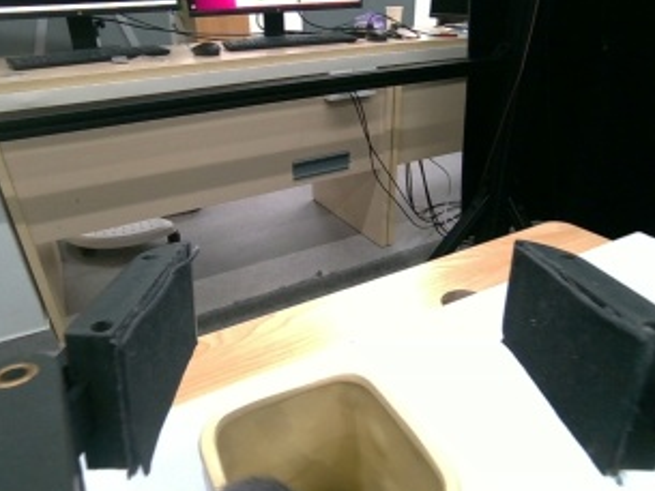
Q: Which is further into the scene, the spot at pixel (211, 384) or the spot at pixel (548, 142)?
A: The spot at pixel (548, 142)
Q: For this image, is the camera closer to the spot at pixel (434, 296) or not, when compared with the spot at pixel (295, 296)? (yes/no)
A: Yes
Q: Quick sanity check: the spot at pixel (325, 266) more than 2 metres out from the camera? (yes/no)
A: No
